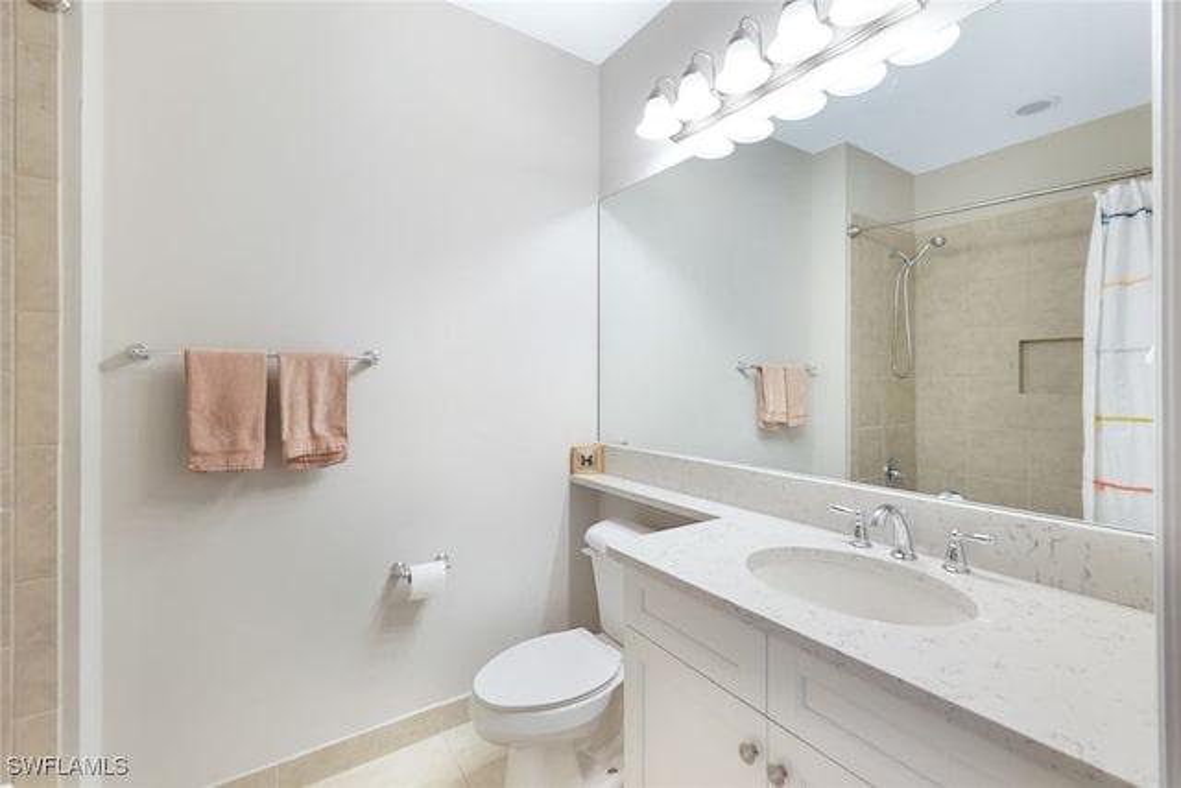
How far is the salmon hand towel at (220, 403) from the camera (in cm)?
127.4
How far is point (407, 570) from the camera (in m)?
1.583
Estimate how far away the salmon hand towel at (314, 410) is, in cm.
139.0
